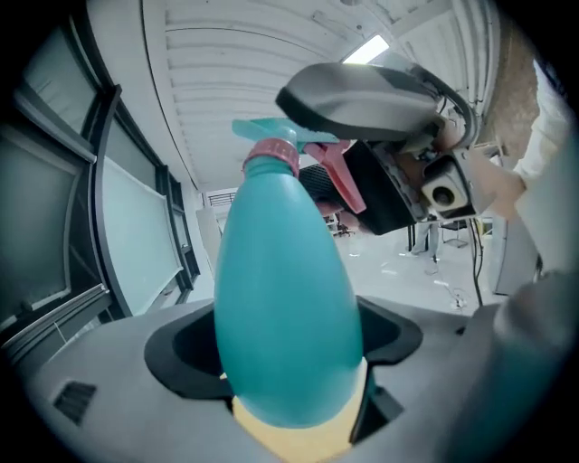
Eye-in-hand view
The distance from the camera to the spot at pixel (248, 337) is 0.05 metres.
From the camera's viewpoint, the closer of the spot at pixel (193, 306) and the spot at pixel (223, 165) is the spot at pixel (193, 306).
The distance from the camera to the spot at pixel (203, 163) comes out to 2.74 metres.
